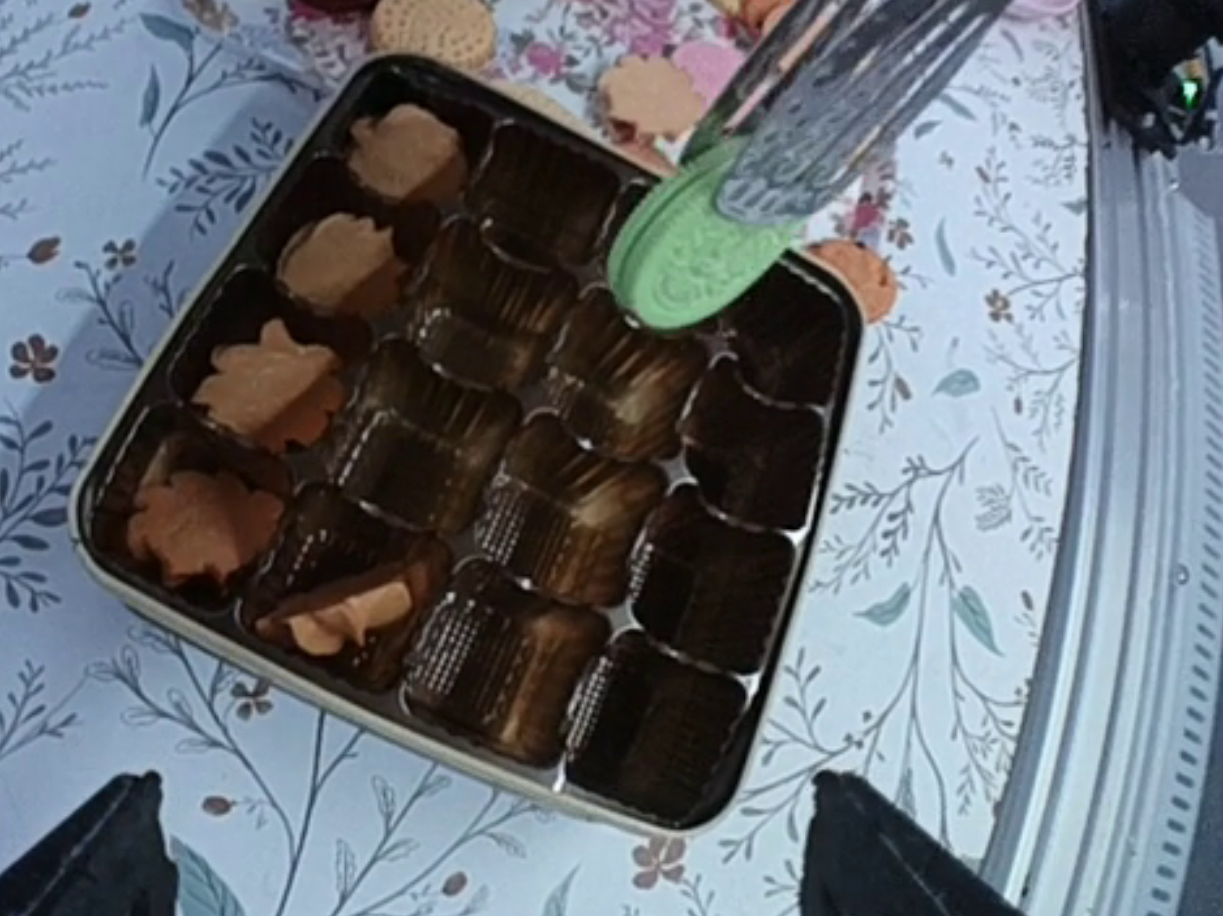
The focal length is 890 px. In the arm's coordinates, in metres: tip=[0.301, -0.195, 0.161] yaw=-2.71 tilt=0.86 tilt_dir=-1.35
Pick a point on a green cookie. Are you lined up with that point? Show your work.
Green cookie: at (700, 257)
Going straight down, the gripper lands at: (357, 766)
Offset right in the picture ≈ 0.044 m
Offset up in the picture ≈ 0.092 m
Picture right, in the arm's axes = (cos(yaw), sin(yaw)) = (cos(-2.71), sin(-2.71)) = (-0.908, -0.418)
Picture up, in the arm's axes = (-sin(yaw), cos(yaw)) = (0.418, -0.908)
Move = offset right × picture right + offset up × picture up = 0.044 × (-0.908, -0.418) + 0.092 × (0.418, -0.908) = (-0.001, -0.102) m
Target = tip + move = (0.301, -0.195) + (-0.001, -0.102) = (0.300, -0.297) m
Distance to move = √((-0.001)² + (-0.102)²) = 0.102 m
Lined up (within 0.02 m)? 0.102 ≥ 0.02, so no
